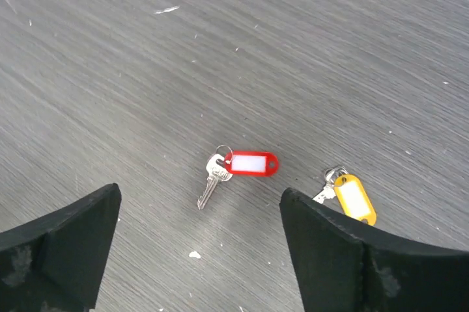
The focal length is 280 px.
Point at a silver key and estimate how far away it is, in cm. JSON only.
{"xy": [220, 175], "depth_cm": 26.1}
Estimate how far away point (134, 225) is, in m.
0.276
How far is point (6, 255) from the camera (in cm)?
6.6
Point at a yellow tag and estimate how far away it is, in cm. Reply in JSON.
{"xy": [358, 208], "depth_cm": 23.3}
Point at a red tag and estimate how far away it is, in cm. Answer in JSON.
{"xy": [247, 162], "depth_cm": 25.3}
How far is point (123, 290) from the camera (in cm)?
27.4
